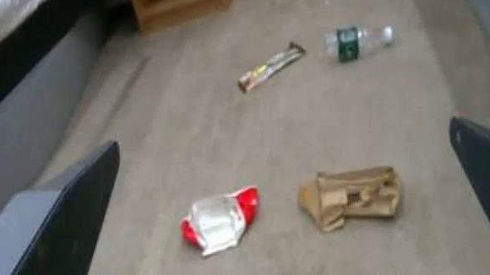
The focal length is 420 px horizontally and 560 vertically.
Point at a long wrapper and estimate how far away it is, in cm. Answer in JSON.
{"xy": [271, 67], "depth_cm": 120.8}
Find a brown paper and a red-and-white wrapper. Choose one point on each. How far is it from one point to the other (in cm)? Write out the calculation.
Brown paper: at (352, 197), depth ≈ 71.6 cm
Red-and-white wrapper: at (218, 218), depth ≈ 78.6 cm
Offset across the image ≈ 24.0 cm
Depth offset = 78.6 - 71.6 = 7.0 cm
Straight-line distance = sqrt(offset across the image^2 + depth offset^2) = sqrt(24.0^2 + 7.0^2) = 25.0 cm
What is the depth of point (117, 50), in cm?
174.0
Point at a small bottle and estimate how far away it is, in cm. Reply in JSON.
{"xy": [357, 42], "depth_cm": 108.5}
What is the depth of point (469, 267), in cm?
59.3
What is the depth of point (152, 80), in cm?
142.1
